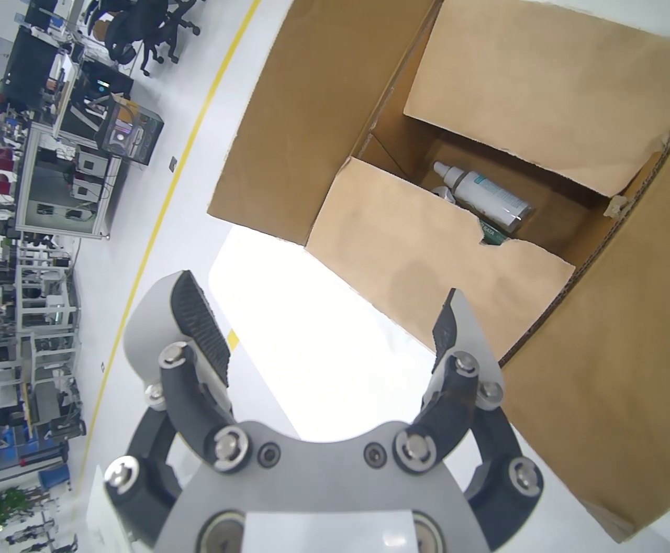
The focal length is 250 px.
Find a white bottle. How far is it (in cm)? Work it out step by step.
Pixel: (492, 200)
Endpoints: (434, 163), (522, 220)
Span in the image = sqrt((522 - 434)**2 + (220 - 163)**2) = 105 px
Real span ~ 14.3 cm
Depth = focal length * real span / span in the image = 250 * 14.3 / 105 = 34.0 cm
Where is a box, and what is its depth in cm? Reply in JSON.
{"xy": [326, 167], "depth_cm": 28.1}
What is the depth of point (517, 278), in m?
0.191
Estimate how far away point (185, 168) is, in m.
2.016
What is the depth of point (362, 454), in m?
0.056
